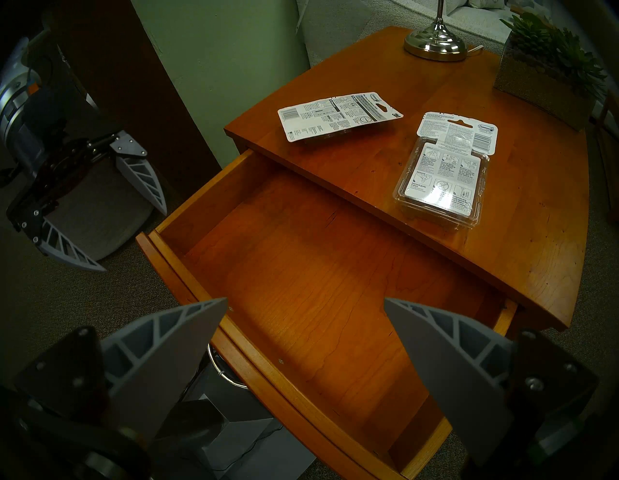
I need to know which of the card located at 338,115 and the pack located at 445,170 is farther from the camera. The card
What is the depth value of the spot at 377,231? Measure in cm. Approx. 37.3 cm
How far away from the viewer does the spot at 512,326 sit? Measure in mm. Approx. 244 mm
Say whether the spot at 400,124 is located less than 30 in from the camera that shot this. Yes
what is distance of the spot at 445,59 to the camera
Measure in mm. Approx. 430 mm
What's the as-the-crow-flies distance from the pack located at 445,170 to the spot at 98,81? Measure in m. Approx. 0.721 m
